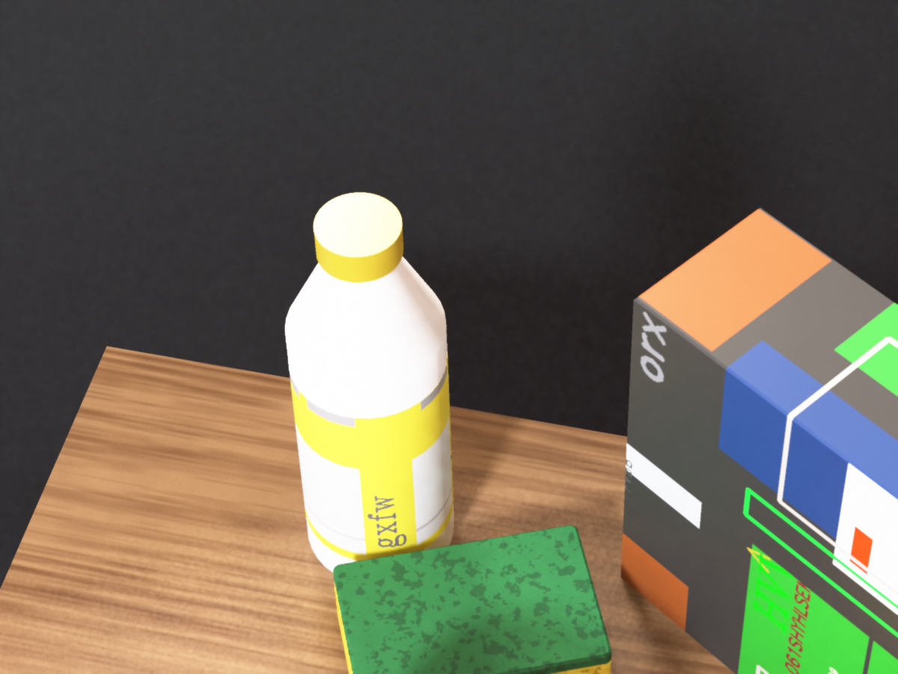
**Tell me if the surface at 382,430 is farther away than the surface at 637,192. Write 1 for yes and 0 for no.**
0

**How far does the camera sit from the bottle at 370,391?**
approx. 0.862 meters

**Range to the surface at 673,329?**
approx. 0.818 meters

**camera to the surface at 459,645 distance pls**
approx. 0.894 meters

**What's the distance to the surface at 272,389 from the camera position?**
approx. 1.015 meters

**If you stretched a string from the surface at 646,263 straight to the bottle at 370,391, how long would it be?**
approx. 0.509 meters

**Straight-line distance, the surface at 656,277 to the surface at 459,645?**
approx. 0.500 meters

